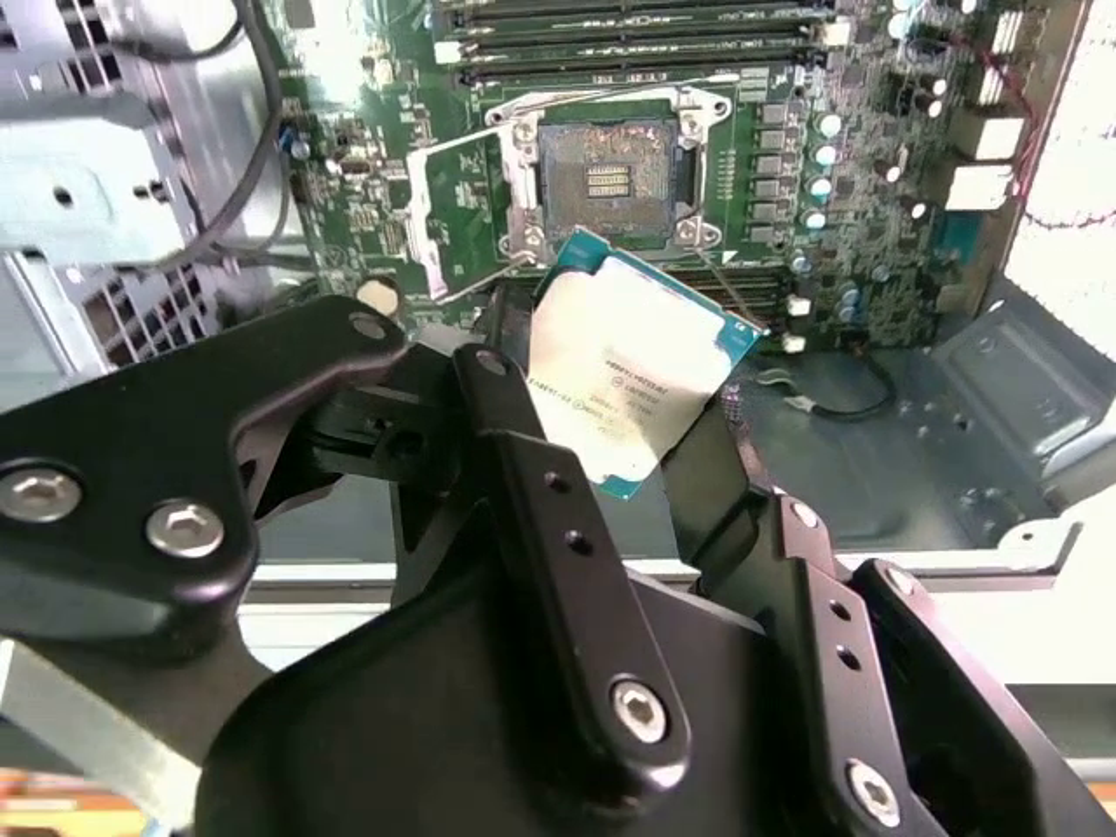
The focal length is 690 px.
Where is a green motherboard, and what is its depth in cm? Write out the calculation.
Location: (769, 149)
Edge pixels: (293, 175), (1008, 175)
Span in pixels = 1008 - 293 = 715 px
Physical span ~ 29.9 cm
Distance from the camera = focal length * physical span / span in pixels = 690 * 29.9 / 715 = 28.9 cm
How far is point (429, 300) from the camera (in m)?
0.341
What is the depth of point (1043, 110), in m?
0.254
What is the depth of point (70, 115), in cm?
22.1
